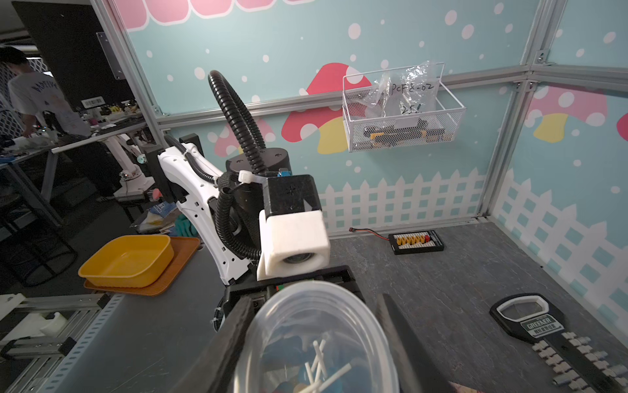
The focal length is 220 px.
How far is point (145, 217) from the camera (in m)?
0.941
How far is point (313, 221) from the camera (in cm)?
11.7
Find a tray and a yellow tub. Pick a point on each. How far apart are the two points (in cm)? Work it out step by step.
Tray: pixel (184, 244), depth ≈ 80.4 cm
Yellow tub: pixel (131, 261), depth ≈ 76.2 cm
Difference in the image plane ≈ 16.4 cm
Depth difference = 80.4 - 76.2 = 4.2 cm
Total distance = sqrt(difference in the image plane^2 + depth difference^2) = sqrt(16.4^2 + 4.2^2) = 16.9 cm
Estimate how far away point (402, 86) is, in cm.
55.4
